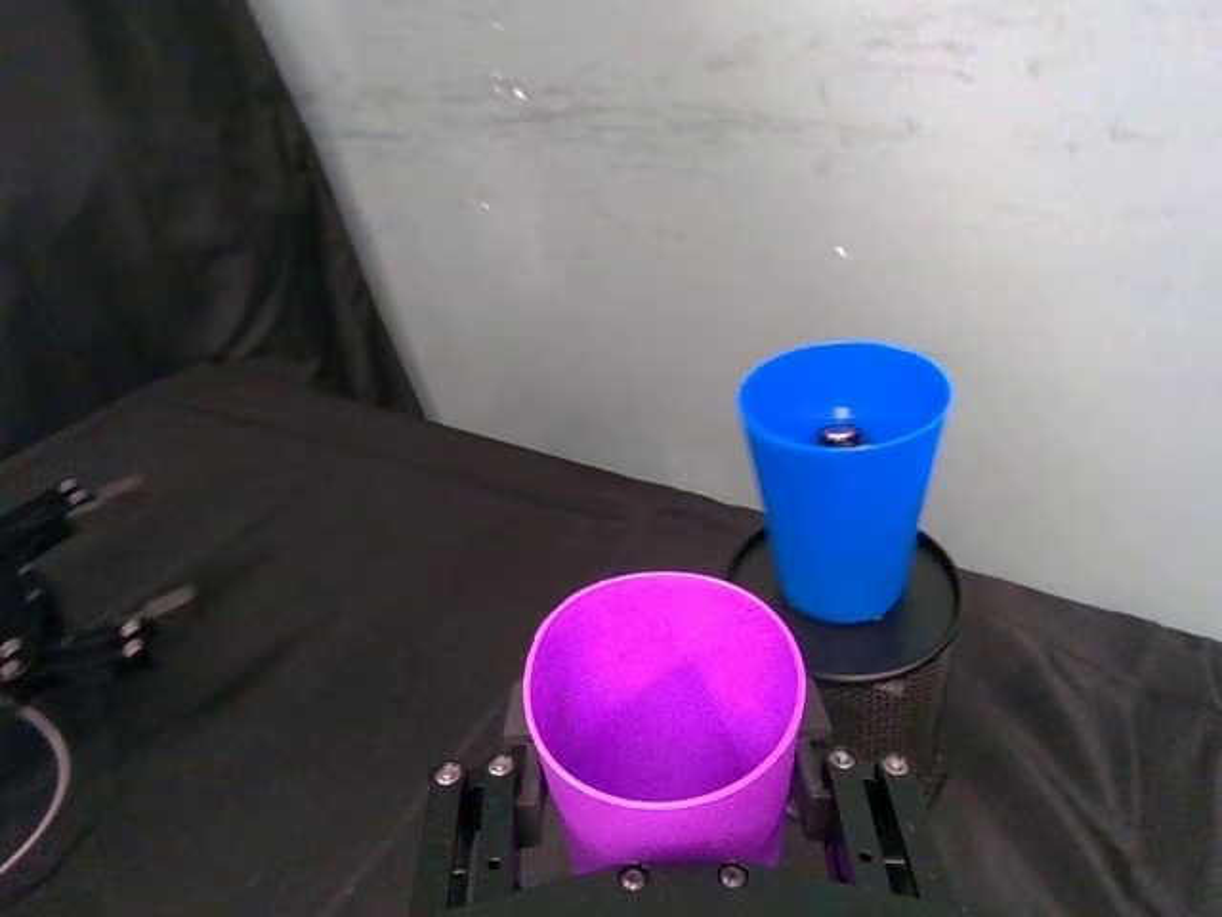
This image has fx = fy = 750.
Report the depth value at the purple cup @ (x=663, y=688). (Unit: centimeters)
Depth: 15.7 cm.
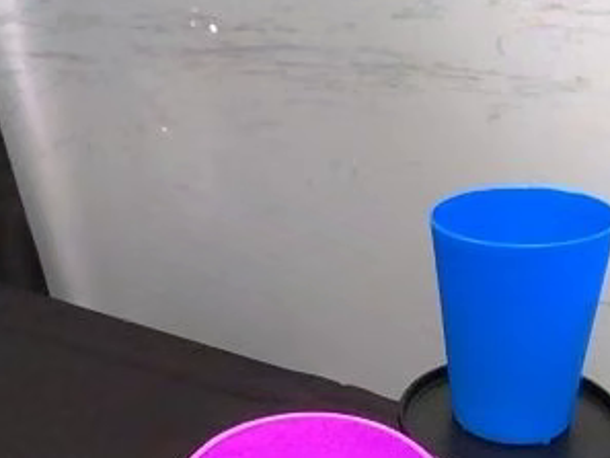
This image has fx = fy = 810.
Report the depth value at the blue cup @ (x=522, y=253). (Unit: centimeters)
Depth: 25.7 cm.
